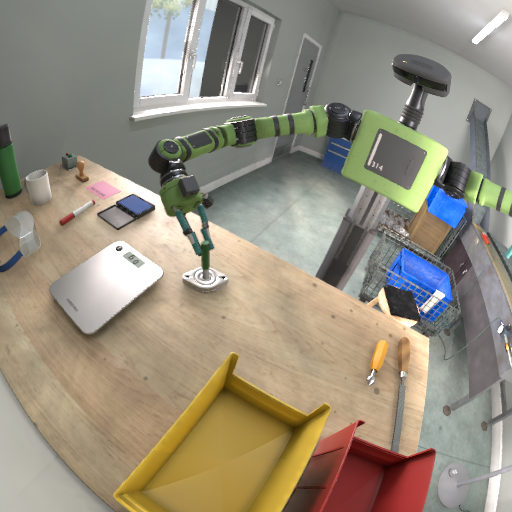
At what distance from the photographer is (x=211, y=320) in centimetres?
49.0

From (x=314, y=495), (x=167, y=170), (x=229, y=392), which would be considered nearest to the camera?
(x=314, y=495)

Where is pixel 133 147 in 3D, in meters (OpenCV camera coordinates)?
(-0.841, -0.745, 1.535)

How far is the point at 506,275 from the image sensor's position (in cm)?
139.1

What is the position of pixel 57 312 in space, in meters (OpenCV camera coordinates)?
(-0.398, 0.113, 0.404)

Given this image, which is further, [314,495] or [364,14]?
[364,14]

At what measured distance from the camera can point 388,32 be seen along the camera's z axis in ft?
9.002

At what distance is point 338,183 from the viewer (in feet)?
12.422

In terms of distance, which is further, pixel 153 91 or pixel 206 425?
pixel 153 91

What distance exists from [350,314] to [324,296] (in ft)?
0.253

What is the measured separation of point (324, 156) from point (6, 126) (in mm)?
4352

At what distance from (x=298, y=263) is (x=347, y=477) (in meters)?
1.854

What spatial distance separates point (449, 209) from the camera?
83.83 inches

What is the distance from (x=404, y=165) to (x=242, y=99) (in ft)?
7.908

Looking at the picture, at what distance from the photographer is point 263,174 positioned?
132.62 inches

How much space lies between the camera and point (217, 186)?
280.4 centimetres

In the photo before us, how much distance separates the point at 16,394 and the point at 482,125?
5.298m

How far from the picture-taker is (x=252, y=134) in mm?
685

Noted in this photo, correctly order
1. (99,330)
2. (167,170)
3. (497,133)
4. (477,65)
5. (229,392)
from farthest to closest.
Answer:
(497,133) → (477,65) → (167,170) → (99,330) → (229,392)

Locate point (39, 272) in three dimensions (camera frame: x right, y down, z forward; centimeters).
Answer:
(-50.5, 3.8, 45.6)

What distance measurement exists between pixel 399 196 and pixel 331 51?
4.441 metres

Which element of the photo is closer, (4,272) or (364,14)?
(4,272)

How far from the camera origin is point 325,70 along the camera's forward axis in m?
3.660
